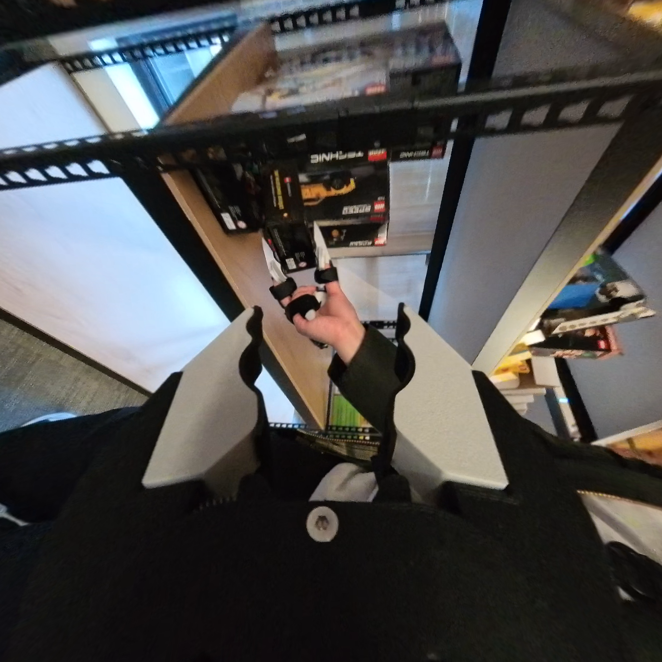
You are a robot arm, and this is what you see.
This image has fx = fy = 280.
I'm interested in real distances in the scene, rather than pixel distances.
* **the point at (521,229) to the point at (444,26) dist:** 47.0 cm.
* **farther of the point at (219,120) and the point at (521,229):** The point at (521,229).
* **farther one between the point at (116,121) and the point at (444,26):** The point at (116,121).
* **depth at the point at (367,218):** 54.6 cm.
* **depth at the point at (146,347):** 99.0 cm.
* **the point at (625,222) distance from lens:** 95.0 cm.
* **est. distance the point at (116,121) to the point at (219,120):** 87.5 cm.
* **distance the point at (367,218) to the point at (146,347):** 90.0 cm.
